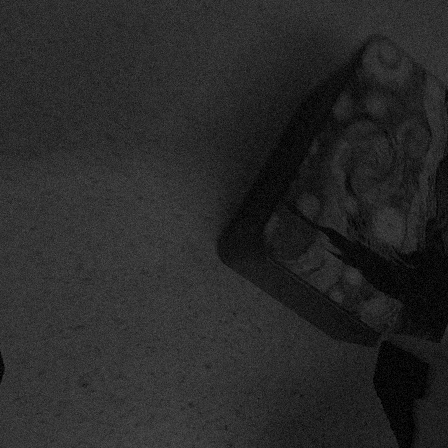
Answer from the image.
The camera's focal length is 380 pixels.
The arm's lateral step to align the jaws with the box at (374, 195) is 4 inches to the right.
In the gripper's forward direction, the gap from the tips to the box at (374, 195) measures 5 inches.
